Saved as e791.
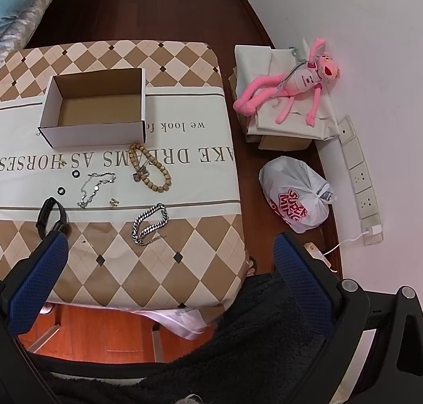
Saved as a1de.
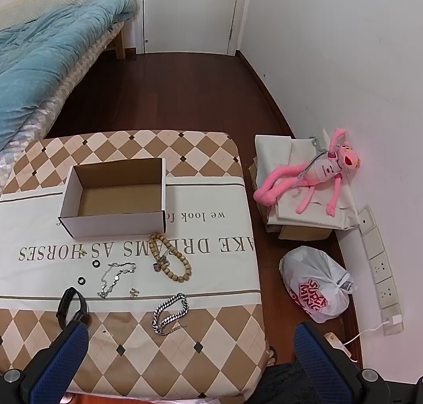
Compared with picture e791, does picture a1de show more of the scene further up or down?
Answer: up
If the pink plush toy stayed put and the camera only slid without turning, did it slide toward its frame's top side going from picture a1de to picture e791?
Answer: no
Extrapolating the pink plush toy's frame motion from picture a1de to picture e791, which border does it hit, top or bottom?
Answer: top
